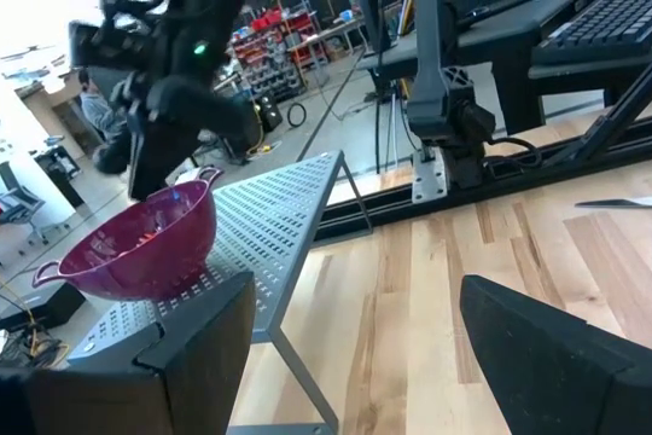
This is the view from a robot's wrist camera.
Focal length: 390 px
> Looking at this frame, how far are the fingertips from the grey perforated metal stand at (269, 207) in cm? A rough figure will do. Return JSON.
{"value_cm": 36}
